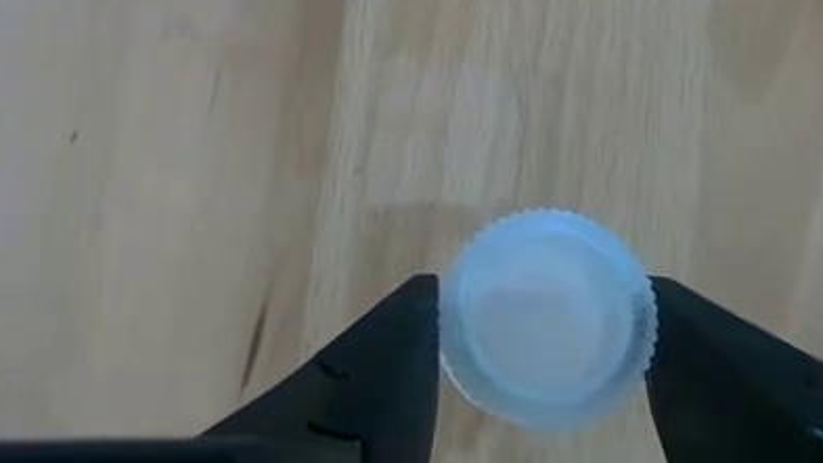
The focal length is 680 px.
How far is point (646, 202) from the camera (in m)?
0.172
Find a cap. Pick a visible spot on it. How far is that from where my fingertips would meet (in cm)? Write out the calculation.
Where the fingertips would meet: pixel (544, 313), depth ≈ 11.0 cm
Cap: pixel (547, 304), depth ≈ 9.9 cm
Forward = object depth - fingertip depth = 9.9 - 11.0 = -1.1 cm
Right of the fingertips ≈ 0.0 cm
Down from the fingertips ≈ -0.3 cm
Total distance = sqrt(forward^2 + right^2 + down^2) = sqrt((-1.1)^2 + 0.0^2 + (-0.3)^2) = 1.1 cm
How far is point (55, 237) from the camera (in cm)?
19.7
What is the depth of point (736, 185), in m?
0.175
